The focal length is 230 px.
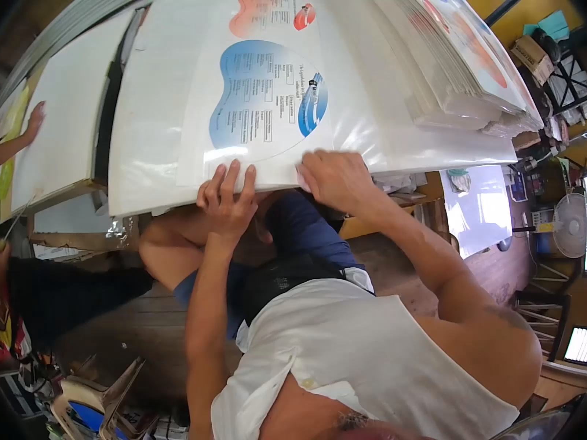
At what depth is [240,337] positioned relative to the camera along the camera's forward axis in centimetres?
50.1

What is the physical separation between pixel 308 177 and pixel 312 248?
0.748 ft

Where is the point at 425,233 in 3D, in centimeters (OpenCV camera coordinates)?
(21.2, 2.3, 31.7)

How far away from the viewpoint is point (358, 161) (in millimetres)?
333

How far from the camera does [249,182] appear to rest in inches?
13.77

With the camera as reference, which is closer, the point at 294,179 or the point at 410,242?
the point at 410,242

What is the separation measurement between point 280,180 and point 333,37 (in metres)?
0.404

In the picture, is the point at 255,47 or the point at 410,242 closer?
the point at 410,242

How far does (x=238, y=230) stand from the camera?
1.331ft

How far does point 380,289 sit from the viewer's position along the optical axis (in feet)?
3.869

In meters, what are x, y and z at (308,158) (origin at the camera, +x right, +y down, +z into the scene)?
(0.023, -0.097, 0.343)

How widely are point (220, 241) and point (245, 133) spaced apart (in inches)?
7.98

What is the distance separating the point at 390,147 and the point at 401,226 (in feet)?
0.621

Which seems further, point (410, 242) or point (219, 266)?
point (219, 266)

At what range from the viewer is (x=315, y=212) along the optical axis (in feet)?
1.974

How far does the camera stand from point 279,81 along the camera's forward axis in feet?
1.268

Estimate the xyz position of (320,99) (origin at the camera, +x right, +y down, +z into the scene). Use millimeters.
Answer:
(53, -236, 396)

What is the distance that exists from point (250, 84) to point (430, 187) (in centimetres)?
89.3

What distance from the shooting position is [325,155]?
13.32 inches

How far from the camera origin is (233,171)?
347mm

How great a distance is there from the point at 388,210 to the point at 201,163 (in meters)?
0.309
